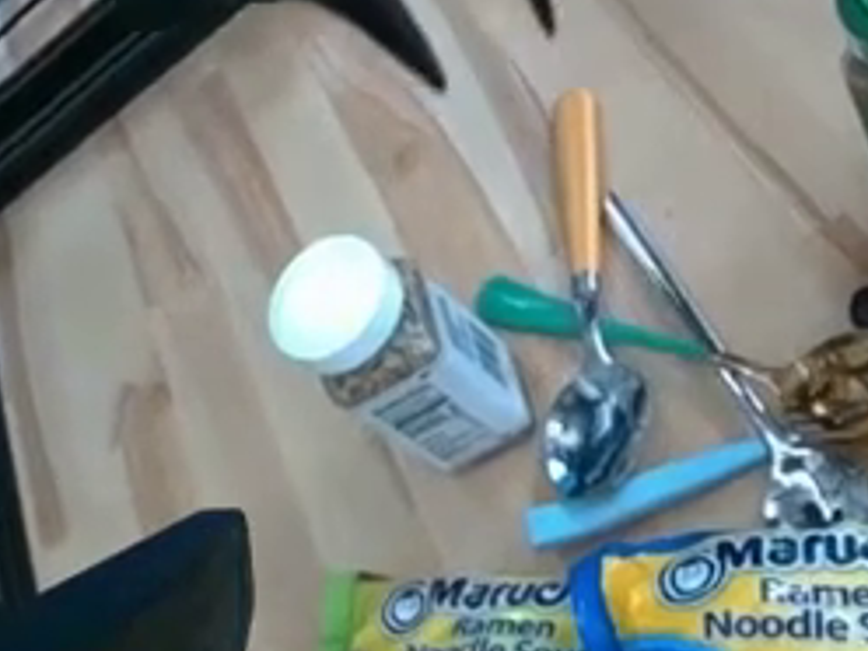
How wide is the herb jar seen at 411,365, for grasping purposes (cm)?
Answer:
For the herb jar seen at 411,365, the width is 5.1 cm.
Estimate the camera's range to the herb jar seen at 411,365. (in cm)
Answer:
The distance from the camera to the herb jar seen at 411,365 is 37.3 cm.
